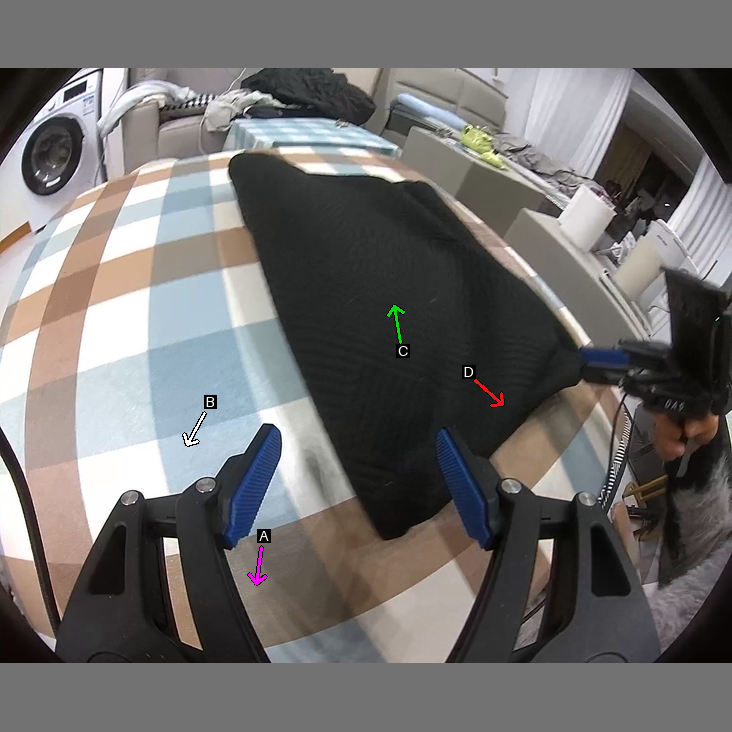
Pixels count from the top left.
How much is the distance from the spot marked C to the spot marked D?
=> About 4.1 inches
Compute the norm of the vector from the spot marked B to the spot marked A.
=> About 3.4 inches
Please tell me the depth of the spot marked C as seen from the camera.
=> About 7.6 inches
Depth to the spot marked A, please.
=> About 4.1 inches
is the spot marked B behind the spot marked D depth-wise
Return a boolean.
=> False
